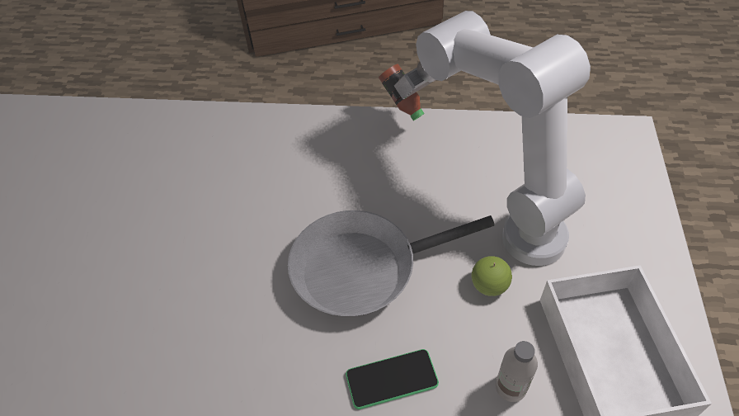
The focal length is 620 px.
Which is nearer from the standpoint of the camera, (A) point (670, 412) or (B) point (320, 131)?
(A) point (670, 412)

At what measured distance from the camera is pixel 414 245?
46.74 inches

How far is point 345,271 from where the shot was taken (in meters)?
1.207

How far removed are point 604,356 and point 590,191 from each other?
0.378m

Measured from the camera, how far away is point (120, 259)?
4.094 feet

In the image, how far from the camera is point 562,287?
1119mm

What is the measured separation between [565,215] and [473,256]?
0.200 metres

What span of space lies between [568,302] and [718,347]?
0.876m

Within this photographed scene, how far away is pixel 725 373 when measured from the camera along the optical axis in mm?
1687

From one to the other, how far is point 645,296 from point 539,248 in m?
0.202

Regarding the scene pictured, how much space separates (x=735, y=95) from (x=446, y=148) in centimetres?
158.3

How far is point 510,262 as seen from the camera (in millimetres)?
1209

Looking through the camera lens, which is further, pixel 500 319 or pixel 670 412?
pixel 500 319

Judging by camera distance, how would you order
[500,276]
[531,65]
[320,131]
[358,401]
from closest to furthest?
[531,65] < [358,401] < [500,276] < [320,131]

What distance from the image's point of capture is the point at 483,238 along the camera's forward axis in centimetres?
124.8

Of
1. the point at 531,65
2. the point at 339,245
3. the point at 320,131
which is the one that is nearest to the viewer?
the point at 531,65

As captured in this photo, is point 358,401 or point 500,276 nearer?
point 358,401

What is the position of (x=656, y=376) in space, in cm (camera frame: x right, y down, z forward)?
(49.1, 28.9, 105.4)

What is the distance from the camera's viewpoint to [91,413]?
1.054m

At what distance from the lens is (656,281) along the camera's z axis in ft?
3.846

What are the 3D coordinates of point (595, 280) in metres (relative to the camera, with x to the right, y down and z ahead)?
(0.409, 0.131, 1.117)

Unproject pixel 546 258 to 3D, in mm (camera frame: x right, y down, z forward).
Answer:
(339, 97, 1180)

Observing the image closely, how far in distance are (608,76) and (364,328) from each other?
179.4 cm
